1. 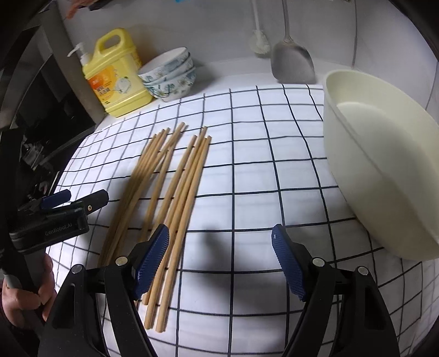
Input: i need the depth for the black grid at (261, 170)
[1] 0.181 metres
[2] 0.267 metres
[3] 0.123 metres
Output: 1
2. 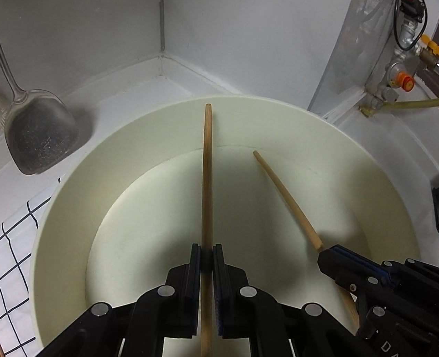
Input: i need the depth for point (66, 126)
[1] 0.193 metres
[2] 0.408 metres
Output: 1
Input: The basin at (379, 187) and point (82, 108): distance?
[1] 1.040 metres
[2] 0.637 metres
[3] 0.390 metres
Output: 3
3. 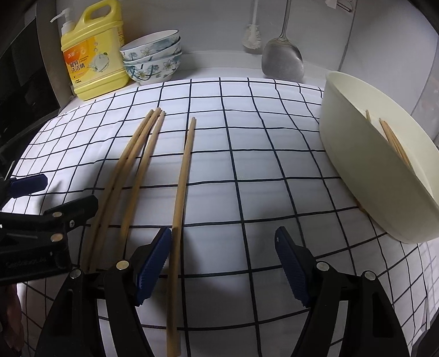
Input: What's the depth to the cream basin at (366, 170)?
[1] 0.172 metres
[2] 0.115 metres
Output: 2
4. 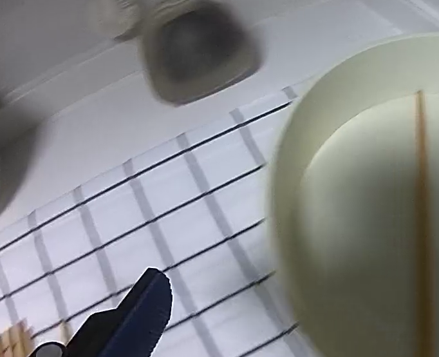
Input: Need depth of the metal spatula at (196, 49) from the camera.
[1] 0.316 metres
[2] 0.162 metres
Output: 1
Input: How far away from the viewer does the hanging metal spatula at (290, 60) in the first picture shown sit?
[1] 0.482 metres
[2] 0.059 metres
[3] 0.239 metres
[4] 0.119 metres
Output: 3
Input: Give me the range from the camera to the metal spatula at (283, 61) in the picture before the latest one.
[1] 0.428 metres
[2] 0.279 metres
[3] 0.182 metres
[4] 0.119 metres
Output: 2
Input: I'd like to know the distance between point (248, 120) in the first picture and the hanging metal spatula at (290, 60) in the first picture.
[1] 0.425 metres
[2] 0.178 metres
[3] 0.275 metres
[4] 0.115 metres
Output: 2
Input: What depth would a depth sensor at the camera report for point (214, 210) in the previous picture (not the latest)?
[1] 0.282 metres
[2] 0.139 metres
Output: 2
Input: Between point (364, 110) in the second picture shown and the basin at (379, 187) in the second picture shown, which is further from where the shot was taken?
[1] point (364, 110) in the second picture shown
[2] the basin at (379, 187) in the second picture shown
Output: 1
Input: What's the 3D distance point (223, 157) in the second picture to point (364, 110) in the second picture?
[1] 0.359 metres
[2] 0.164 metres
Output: 1
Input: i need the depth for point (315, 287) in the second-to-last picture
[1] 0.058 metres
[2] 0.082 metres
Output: 1
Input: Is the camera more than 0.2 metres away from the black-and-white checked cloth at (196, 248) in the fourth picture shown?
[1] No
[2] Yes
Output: 2
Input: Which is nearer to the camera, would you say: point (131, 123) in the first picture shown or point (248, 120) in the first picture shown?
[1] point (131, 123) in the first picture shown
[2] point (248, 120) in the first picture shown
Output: 2
